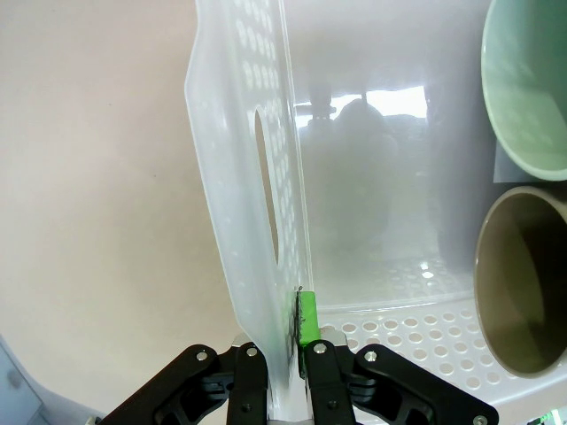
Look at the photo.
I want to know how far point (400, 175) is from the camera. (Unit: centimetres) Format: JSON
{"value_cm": 16.8}
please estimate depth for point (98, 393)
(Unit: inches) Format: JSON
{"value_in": 12.0}
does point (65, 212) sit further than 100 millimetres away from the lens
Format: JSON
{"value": true}
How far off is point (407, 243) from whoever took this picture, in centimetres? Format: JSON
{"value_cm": 18.4}
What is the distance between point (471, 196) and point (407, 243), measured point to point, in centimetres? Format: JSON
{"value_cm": 4.9}
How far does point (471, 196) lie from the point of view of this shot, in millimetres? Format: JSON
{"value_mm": 168}
